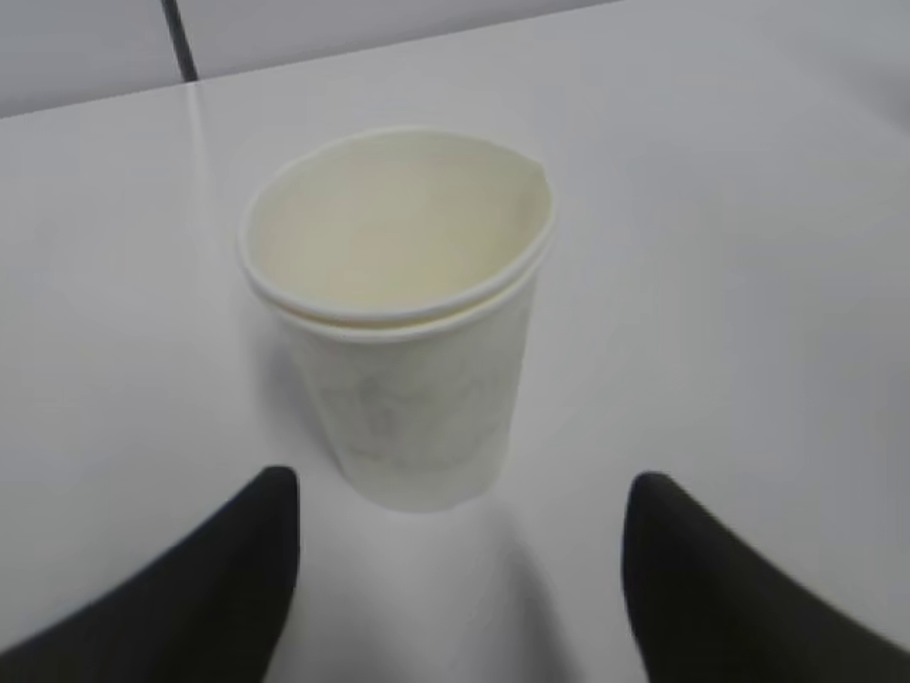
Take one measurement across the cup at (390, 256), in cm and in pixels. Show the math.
Actual span ≈ 9.0 cm
Edges: (345, 474), (417, 130)
Span in pixels = sqrt((417 - 345)^2 + (474 - 130)^2) = 351 px
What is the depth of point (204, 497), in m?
0.193
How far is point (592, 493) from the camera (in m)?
0.190
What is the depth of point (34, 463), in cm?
20.4
